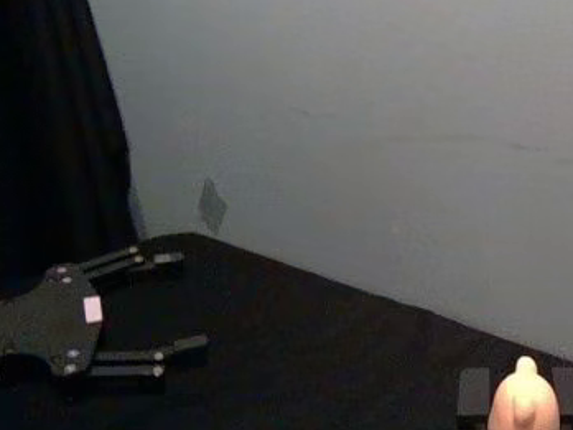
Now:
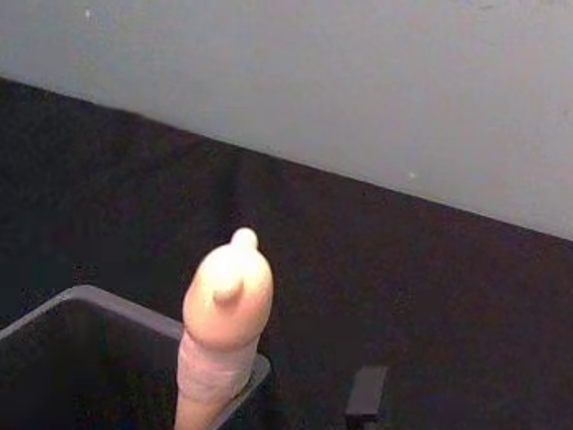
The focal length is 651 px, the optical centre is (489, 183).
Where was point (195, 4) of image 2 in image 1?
[483, 222]
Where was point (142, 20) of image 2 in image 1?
[438, 235]
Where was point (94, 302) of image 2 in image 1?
out of view
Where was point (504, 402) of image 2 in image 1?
out of view
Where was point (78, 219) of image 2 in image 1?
[398, 415]
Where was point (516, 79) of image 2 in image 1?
out of view
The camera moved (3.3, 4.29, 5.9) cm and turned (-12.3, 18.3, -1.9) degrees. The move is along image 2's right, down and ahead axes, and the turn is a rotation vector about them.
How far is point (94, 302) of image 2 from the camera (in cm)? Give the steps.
Match in image 1: out of view, so can't triangulate
Depth ~ 16.1 cm
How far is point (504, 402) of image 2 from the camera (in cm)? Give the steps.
Match in image 1: out of view, so can't triangulate
Depth ~ 32.1 cm
